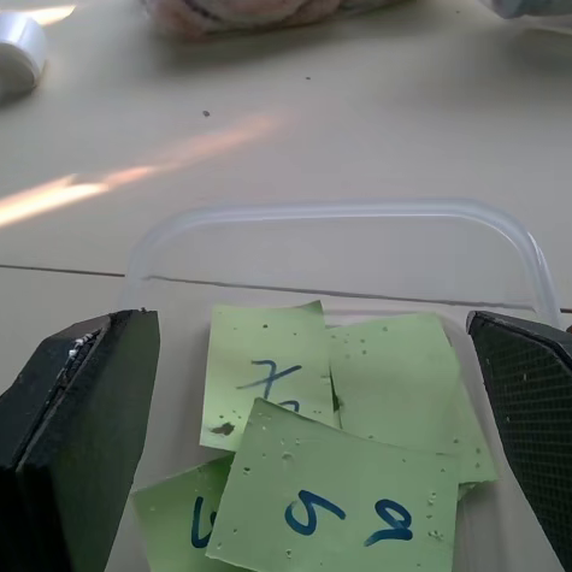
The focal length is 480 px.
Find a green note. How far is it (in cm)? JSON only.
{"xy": [347, 488], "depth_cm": 13.0}
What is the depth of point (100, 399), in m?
0.068
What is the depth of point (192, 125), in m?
0.294
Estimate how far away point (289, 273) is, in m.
0.209
